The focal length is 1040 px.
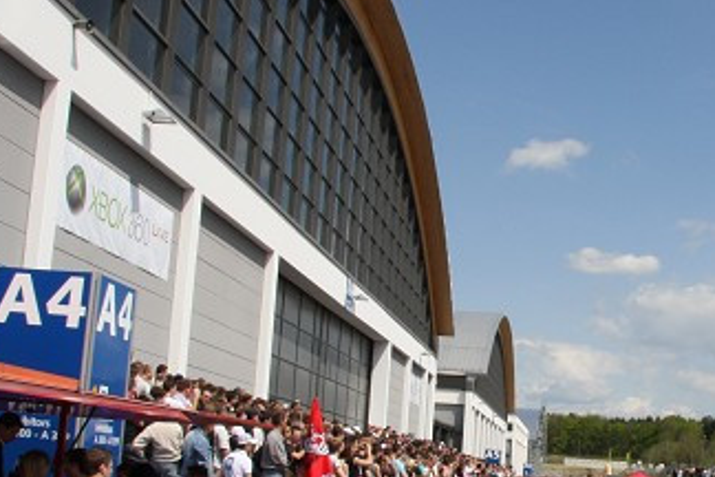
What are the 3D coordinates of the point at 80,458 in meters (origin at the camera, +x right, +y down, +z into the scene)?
(-2.07, 1.67, 8.18)

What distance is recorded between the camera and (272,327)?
26.8 metres

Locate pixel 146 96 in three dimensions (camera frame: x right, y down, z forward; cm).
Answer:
(-357, -243, 1907)

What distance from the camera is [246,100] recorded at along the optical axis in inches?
1014

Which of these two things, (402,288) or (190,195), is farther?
(402,288)

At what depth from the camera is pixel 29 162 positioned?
604 inches

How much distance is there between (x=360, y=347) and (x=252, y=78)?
48.8ft

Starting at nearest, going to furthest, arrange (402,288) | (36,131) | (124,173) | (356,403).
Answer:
(36,131)
(124,173)
(356,403)
(402,288)

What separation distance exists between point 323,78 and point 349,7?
330 centimetres

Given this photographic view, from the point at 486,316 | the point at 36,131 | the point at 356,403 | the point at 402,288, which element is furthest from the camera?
the point at 486,316

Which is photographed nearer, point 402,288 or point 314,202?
point 314,202

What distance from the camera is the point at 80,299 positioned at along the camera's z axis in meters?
12.2

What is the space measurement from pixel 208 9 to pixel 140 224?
20.9 feet

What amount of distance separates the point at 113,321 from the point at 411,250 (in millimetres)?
36639

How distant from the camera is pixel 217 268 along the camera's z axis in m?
23.2

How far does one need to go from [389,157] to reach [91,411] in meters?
33.4

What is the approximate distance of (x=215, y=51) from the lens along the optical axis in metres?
23.8

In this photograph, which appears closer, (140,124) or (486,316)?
(140,124)

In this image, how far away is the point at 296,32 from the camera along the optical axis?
100ft

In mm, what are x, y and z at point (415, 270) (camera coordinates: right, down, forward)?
(2837, 1546, 49991)

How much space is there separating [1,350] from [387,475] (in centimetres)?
836

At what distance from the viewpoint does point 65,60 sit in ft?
52.3

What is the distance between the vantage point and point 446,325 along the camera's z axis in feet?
184
